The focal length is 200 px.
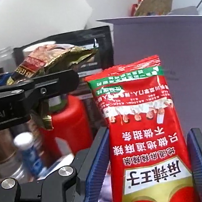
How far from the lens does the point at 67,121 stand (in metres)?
0.354

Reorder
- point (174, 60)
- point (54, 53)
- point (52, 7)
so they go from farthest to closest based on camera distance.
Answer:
point (52, 7) > point (174, 60) > point (54, 53)

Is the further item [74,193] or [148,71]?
[148,71]

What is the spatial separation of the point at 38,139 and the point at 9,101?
257 mm

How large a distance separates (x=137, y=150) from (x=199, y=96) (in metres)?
0.257

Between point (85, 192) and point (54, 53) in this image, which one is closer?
point (85, 192)

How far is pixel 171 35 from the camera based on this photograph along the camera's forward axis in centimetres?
30.9

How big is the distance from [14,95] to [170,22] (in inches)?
10.91

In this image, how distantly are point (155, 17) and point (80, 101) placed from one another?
20.7 cm

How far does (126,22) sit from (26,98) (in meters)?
0.273

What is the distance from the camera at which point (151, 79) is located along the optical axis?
0.428 feet

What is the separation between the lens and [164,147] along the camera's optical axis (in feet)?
0.352

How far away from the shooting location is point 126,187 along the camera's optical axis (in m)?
0.103

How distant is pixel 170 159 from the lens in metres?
0.104

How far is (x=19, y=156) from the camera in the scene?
1.062 feet

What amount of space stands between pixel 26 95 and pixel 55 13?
47.2 centimetres

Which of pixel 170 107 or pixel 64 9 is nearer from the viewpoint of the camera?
pixel 170 107

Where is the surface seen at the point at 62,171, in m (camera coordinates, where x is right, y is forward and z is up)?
(-0.018, 0.086, -0.031)

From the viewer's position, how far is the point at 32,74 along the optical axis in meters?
0.173

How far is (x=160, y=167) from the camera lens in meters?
0.103

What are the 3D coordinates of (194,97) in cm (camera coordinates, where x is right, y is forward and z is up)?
(16.0, 32.3, 0.4)

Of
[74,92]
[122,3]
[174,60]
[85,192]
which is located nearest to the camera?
[85,192]

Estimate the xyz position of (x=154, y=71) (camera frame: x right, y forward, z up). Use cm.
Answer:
(3.6, 13.3, 2.0)
